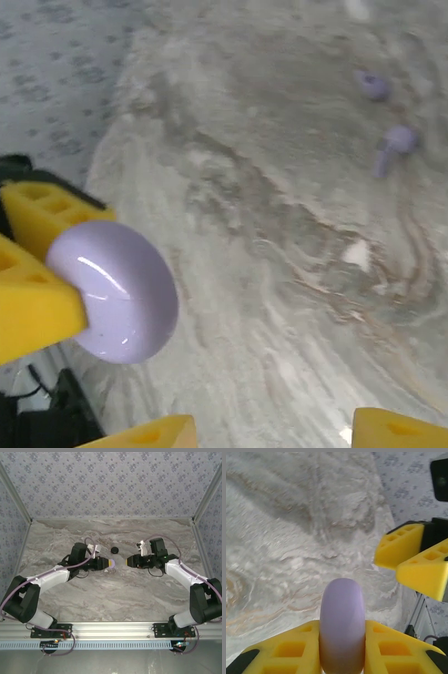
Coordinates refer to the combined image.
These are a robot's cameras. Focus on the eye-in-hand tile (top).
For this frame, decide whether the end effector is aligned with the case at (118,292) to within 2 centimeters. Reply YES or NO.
NO.

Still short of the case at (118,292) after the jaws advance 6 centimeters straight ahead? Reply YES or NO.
NO.

